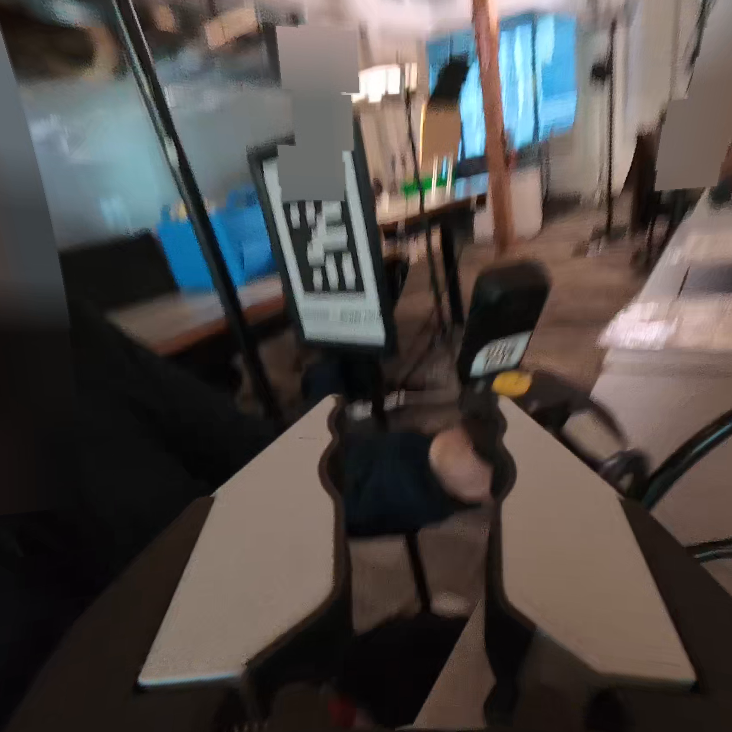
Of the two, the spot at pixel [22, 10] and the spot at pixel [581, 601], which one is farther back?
the spot at pixel [22, 10]
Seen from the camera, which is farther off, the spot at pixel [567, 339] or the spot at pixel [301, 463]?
the spot at pixel [567, 339]
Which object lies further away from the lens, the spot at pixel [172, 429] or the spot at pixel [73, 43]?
the spot at pixel [73, 43]
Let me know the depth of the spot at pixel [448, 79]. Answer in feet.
roughly 7.5 feet
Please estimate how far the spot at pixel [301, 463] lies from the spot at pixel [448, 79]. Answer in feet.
roughly 8.3 feet
